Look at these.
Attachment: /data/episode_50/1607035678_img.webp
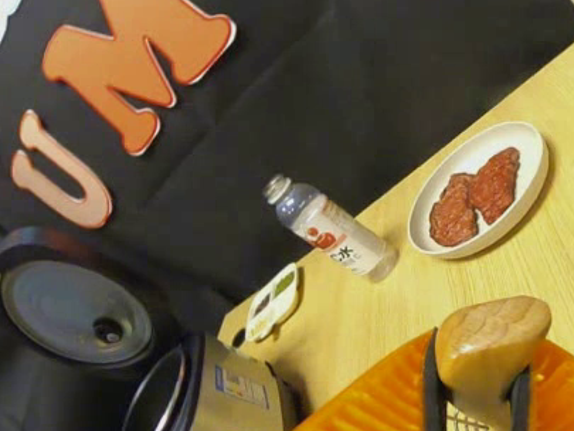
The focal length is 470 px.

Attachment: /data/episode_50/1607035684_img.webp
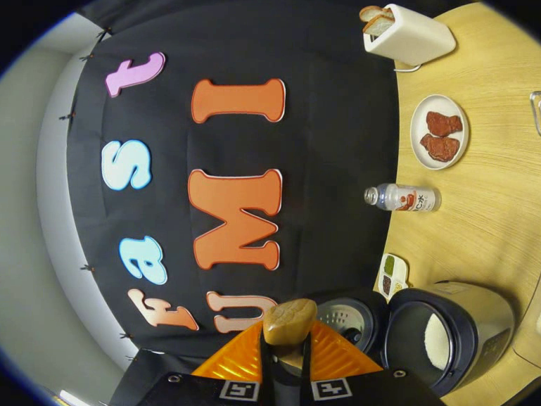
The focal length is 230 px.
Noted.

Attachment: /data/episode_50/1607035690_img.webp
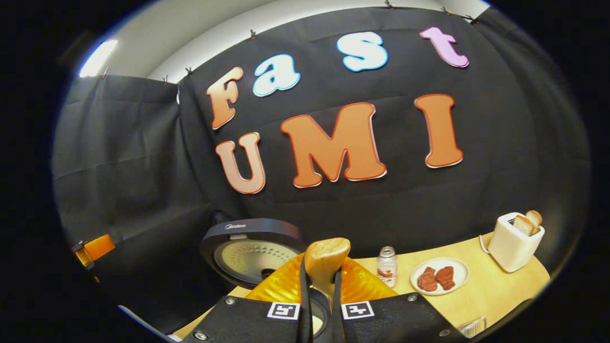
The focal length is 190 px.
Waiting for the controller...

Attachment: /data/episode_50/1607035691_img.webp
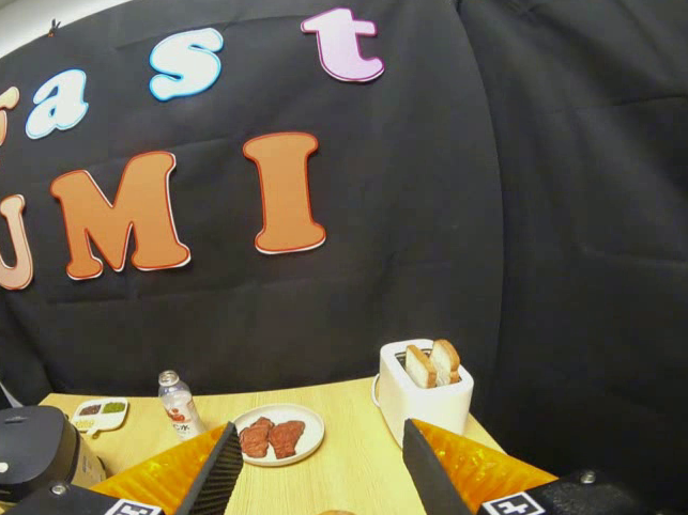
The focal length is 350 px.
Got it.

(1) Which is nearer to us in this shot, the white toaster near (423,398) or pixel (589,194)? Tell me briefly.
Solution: the white toaster near (423,398)
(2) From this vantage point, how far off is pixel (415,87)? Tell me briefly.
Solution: Estimated at 29.7 in.
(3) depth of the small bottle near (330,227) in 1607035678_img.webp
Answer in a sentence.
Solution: It's 21.6 in away.
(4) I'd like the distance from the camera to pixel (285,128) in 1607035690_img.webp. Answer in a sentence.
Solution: Pixel (285,128) in 1607035690_img.webp sits about 28.0 in away.
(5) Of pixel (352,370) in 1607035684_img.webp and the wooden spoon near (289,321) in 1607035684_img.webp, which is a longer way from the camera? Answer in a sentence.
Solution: I think the wooden spoon near (289,321) in 1607035684_img.webp.
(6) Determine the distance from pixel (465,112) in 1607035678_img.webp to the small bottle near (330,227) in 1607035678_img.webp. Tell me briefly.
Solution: approx 13.1 in
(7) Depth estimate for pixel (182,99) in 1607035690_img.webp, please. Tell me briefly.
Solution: Roughly 36.0 in from the viewpoint.
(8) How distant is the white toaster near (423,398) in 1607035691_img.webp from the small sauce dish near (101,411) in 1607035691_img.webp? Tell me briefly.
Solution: About 31.2 in, straight-line.
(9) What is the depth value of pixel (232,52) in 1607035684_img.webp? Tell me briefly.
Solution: Close to 22.4 in.
